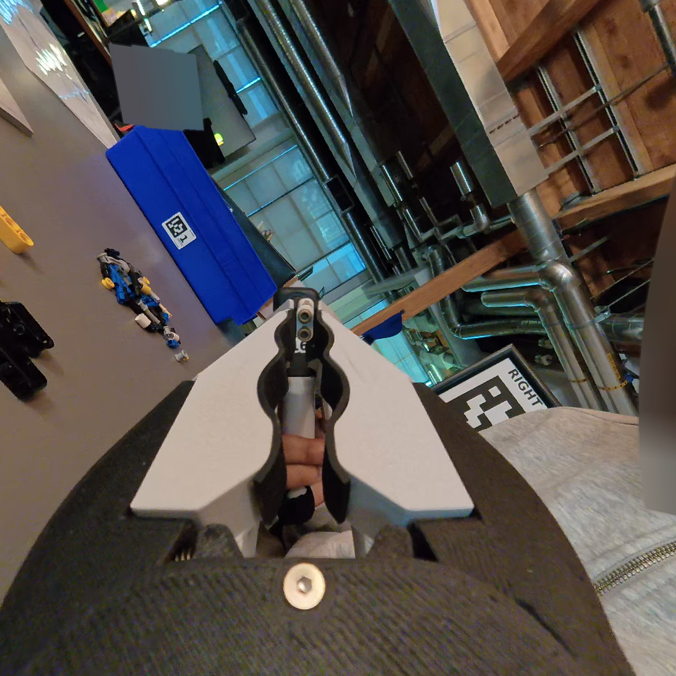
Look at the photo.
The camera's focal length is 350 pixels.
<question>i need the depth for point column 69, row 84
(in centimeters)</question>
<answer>about 47.3 centimeters</answer>
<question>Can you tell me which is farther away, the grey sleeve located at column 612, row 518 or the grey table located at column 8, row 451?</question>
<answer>the grey sleeve</answer>
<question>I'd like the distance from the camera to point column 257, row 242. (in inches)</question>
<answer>about 20.6 inches</answer>
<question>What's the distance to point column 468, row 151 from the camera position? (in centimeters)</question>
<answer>about 279.6 centimeters</answer>
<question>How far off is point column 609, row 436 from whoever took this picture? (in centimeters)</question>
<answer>about 29.8 centimeters</answer>
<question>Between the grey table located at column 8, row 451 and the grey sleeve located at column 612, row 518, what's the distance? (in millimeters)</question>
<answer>about 312 millimeters</answer>
